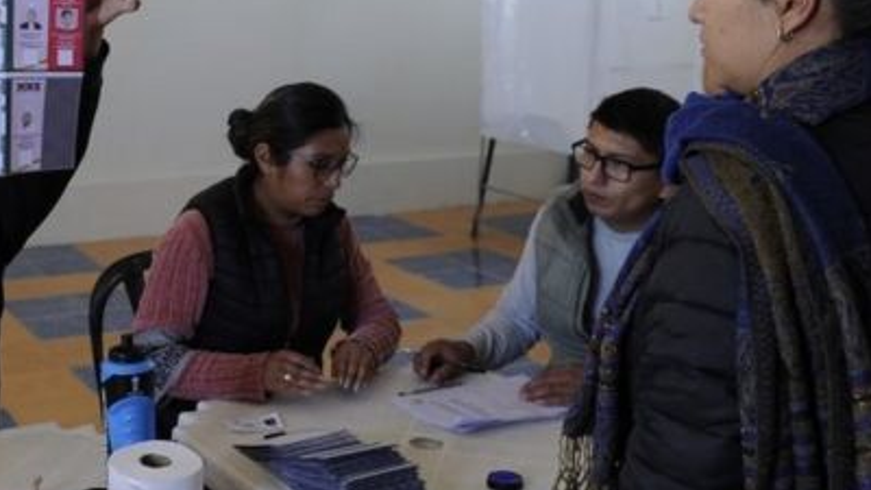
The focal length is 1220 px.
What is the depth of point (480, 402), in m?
2.037
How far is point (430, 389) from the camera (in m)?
2.154
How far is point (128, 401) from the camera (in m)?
1.726
